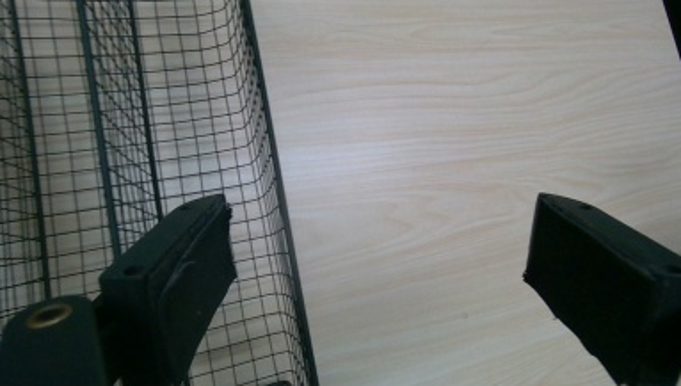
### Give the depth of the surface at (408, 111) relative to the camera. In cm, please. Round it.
About 36cm.

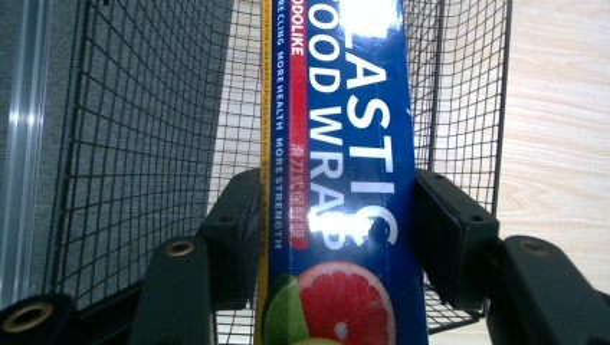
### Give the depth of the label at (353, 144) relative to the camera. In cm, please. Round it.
About 9cm.

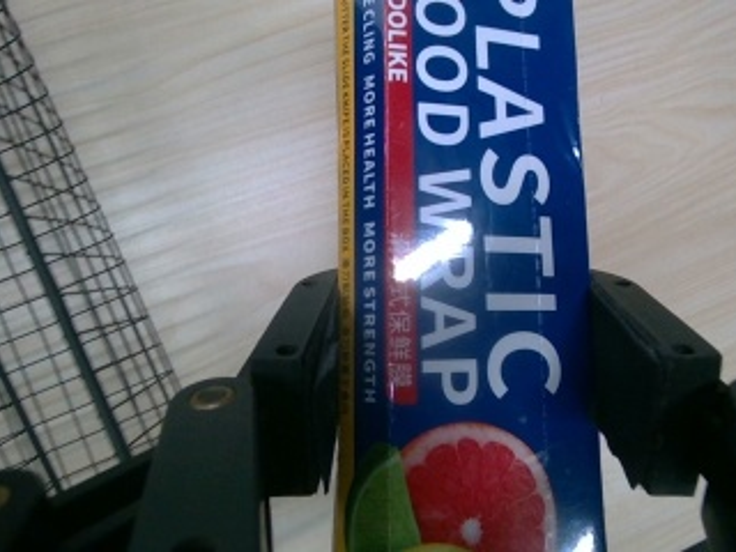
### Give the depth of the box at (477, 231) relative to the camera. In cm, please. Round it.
About 9cm.

